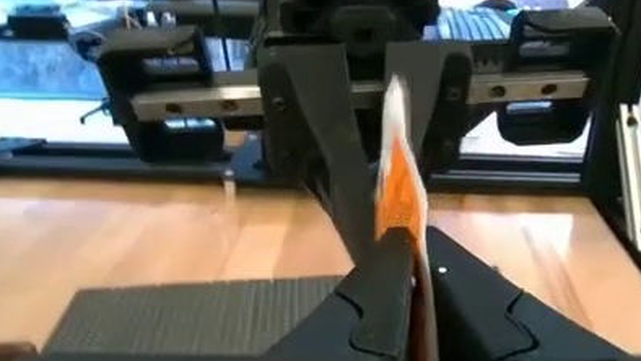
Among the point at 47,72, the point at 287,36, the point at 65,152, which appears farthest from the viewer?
the point at 47,72

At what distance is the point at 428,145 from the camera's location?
0.624 ft

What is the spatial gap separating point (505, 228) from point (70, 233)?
0.43 m

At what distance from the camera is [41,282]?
0.47 meters

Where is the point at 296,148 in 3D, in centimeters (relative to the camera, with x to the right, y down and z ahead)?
(-0.8, -1.2, 19.7)

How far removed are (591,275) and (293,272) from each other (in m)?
0.26

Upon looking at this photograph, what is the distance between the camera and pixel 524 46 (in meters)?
0.20

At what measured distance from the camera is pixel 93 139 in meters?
0.69

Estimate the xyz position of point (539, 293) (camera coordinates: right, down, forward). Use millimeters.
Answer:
(182, 94, 426)

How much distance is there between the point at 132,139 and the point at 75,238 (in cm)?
36.2

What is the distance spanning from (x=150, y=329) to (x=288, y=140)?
0.895ft

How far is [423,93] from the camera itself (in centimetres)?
17.6

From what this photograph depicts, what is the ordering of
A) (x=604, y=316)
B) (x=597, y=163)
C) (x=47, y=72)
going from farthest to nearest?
(x=47, y=72)
(x=597, y=163)
(x=604, y=316)

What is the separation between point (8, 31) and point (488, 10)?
1479 mm

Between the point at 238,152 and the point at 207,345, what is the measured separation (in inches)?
11.14

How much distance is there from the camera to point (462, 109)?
0.621ft

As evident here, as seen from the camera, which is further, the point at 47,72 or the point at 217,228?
the point at 47,72

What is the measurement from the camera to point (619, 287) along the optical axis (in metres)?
0.43

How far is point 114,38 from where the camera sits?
0.635 ft

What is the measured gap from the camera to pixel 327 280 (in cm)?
45.2

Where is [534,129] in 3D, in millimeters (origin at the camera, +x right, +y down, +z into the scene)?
(93, -22, 221)

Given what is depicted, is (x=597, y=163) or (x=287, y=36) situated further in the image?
(x=597, y=163)
